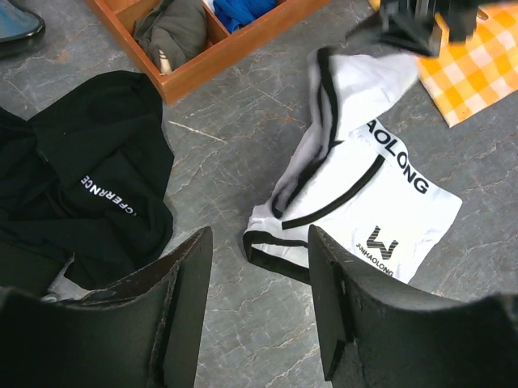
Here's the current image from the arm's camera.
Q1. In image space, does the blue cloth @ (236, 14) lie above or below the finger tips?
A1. Above

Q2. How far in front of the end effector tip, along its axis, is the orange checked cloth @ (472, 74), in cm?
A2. 31.5 centimeters

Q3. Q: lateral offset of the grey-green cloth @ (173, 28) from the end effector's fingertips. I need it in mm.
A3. 90 millimeters left

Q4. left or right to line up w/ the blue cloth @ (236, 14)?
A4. Left

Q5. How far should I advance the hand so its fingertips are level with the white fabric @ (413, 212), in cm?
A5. 14.7 centimeters

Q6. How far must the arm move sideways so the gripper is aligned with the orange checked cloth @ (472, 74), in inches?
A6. 11.2 inches right

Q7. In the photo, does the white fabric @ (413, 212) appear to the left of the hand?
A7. No

